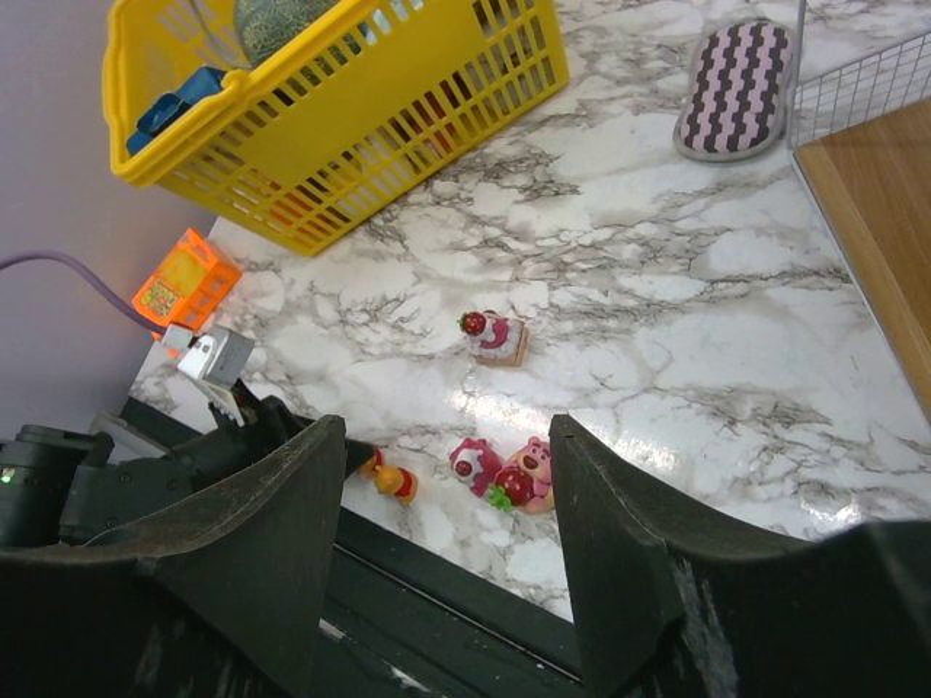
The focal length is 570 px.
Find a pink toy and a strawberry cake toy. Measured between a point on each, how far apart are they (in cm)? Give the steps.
Pink toy: pixel (476, 464), depth ≈ 46.4 cm
Strawberry cake toy: pixel (496, 338), depth ≈ 51.0 cm
Gap in the image plane ≈ 10.5 cm
Depth gap = 51.0 - 46.4 = 4.6 cm
Total distance = sqrt(gap in the image plane^2 + depth gap^2) = sqrt(10.5^2 + 4.6^2) = 11.5 cm
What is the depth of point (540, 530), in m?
0.479
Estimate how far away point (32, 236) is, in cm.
68.3
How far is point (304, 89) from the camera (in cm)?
51.2
